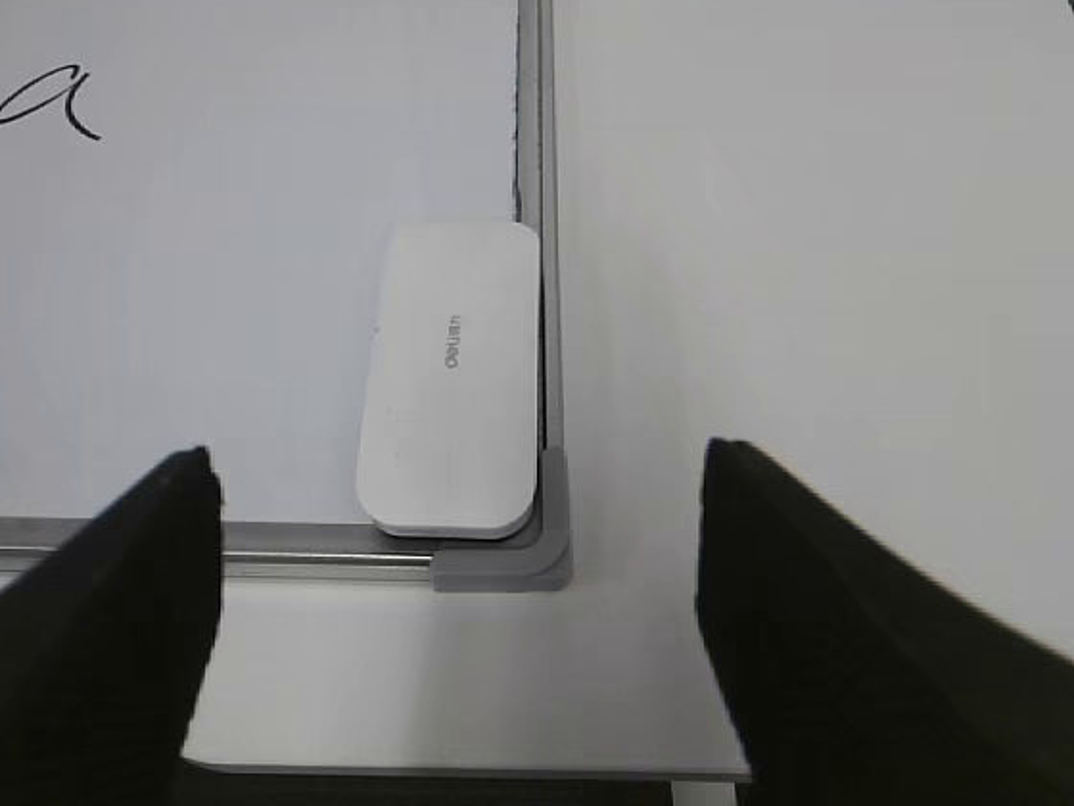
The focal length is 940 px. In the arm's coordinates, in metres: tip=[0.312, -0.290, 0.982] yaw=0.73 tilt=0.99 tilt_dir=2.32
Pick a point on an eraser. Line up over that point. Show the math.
Eraser: at (451, 375)
Going straight down, the gripper lands at: (464, 746)
Gap right in the image ≈ -0.001 m
Gap up in the image ≈ 0.115 m
Image right, in the arm's axes = (cos(yaw), sin(yaw)) = (cos(0.73), sin(0.73)) = (0.745, 0.667)
Image up, in the arm's axes = (-sin(yaw), cos(yaw)) = (-0.667, 0.745)
Move = gap right * image right + gap up * image up = -0.001 * (0.745, 0.667) + 0.115 * (-0.667, 0.745) = (-0.077, 0.085) m
New position = tip + move = (0.312, -0.290) + (-0.077, 0.085) = (0.235, -0.205) m
Length of the move = sqrt((-0.077)^2 + 0.085^2) = 0.115 m
Lined up before moving (within 0.02 m)? 0.115 >= 0.02, so no
